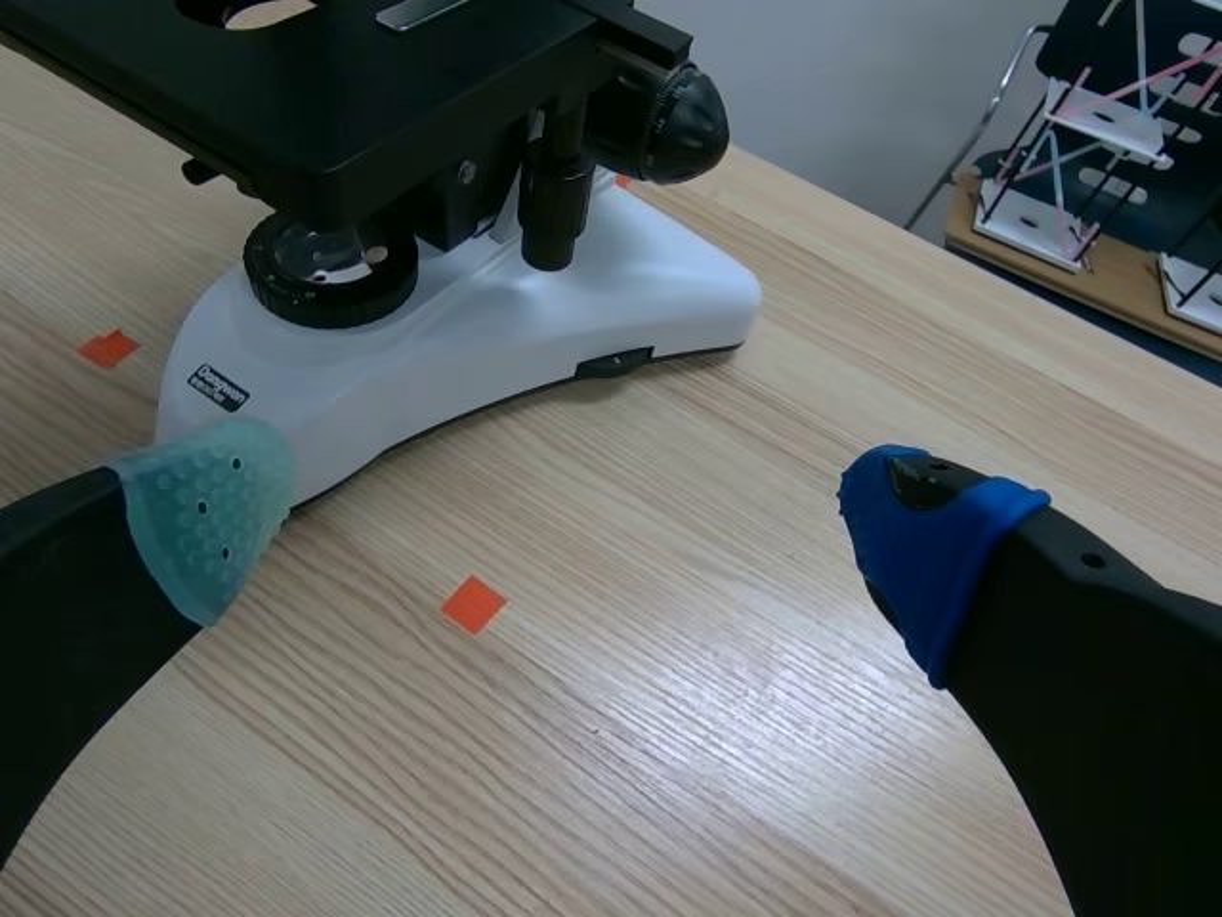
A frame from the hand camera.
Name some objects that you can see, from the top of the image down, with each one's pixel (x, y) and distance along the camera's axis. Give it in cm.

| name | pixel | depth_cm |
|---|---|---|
| black and white microscope | [451, 234] | 28.5 |
| orange square marker | [105, 350] | 34.4 |
| orange square marker | [472, 604] | 30.5 |

